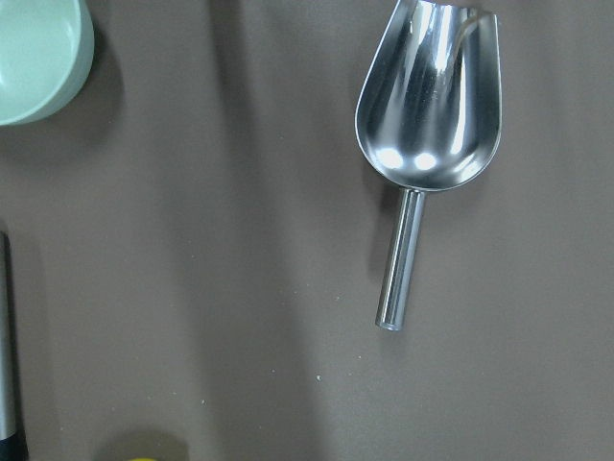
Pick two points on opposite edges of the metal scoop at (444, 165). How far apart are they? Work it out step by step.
True size ~ 7.5 cm
Edges: (371, 165), (486, 165)
Size in pixels = 486 - 371 = 115 px
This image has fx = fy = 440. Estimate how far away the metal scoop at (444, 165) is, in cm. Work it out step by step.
Distance from the camera = focal length * true size / size in pixels = 440 * 7.5 / 115 = 28.7 cm
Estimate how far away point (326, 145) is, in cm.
34.3
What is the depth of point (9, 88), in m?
0.349
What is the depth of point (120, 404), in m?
0.368
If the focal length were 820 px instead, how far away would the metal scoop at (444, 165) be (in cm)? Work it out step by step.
Distance from the camera = focal length * true size / size in pixels = 820 * 7.5 / 115 = 53.5 cm
